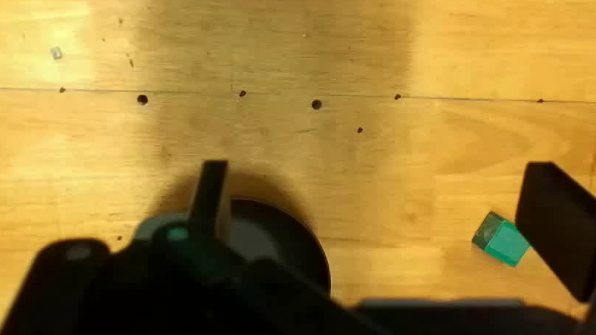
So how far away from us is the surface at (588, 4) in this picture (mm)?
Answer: 520 mm from the camera.
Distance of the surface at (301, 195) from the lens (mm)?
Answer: Somewhere near 519 mm.
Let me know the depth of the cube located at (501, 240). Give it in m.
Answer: Somewhere near 0.542 m.
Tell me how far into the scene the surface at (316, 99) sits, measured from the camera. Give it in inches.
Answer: The surface at (316, 99) sits about 19.8 in away.
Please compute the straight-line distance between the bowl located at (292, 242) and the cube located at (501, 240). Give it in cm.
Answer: They're about 20.8 cm apart.
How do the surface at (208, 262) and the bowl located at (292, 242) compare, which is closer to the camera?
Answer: Pretty sure it's the surface at (208, 262).
